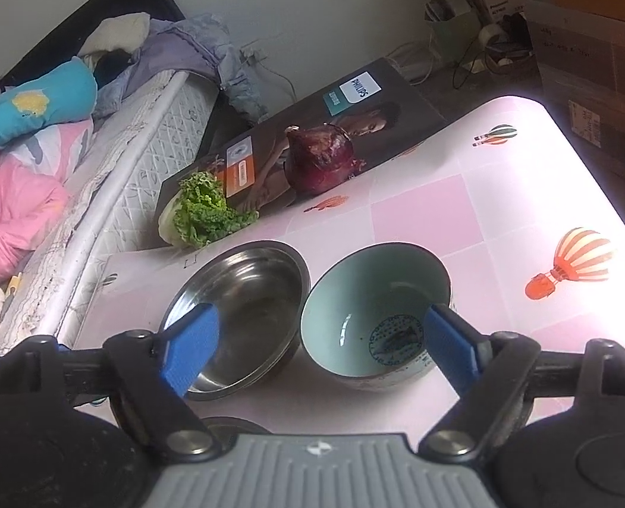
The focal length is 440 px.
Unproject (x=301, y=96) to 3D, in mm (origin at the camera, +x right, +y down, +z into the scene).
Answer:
(-50, -674, 1822)

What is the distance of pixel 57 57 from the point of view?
1.577 meters

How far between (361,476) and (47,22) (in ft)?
7.010

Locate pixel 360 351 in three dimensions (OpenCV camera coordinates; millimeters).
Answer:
(37, 76, 336)

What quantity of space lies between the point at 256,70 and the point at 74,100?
2.865ft

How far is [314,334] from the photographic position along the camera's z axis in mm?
328

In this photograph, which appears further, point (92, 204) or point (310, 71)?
point (310, 71)

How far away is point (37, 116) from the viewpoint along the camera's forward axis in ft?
3.187

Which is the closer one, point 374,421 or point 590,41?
point 374,421

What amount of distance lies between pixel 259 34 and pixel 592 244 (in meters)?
1.651

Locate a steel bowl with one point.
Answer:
(248, 314)

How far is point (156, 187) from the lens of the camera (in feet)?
3.550

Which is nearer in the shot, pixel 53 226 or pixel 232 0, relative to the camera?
pixel 53 226

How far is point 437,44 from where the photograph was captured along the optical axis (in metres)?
1.433

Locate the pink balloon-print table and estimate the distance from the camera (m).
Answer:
(521, 213), 0.359 m

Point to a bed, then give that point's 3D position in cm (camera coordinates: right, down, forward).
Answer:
[16, 178], at (-69.2, -15.9, 86.1)

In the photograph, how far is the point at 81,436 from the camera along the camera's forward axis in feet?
0.182

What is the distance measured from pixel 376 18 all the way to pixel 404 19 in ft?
0.376

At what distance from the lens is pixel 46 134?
3.278 ft

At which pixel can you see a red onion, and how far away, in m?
[322,163], 0.554 m

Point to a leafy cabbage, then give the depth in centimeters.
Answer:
(206,207), 62.8 centimeters

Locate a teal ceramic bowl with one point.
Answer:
(373, 314)

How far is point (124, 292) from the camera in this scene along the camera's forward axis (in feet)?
1.963
